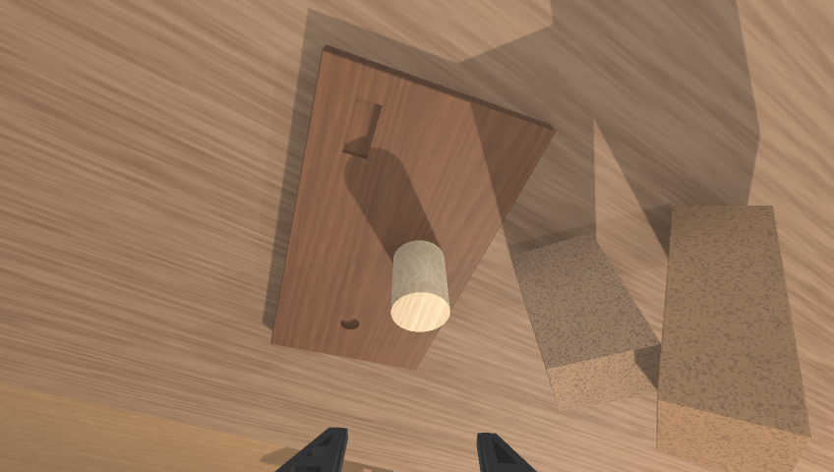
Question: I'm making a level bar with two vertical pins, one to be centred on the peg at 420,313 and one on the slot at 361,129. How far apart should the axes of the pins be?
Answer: approx. 0.09 m

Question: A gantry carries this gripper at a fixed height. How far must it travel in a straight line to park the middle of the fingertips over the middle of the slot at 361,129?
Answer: approx. 0.05 m

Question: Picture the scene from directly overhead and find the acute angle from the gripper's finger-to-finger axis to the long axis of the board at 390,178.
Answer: approx. 72°

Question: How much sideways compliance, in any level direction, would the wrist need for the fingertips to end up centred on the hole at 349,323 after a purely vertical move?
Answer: approx. 0.11 m

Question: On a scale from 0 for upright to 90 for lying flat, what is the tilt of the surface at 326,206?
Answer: approx. 90°

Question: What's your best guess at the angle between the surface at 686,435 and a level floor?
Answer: approx. 30°

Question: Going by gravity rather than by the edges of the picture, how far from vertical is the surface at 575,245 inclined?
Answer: approx. 0°

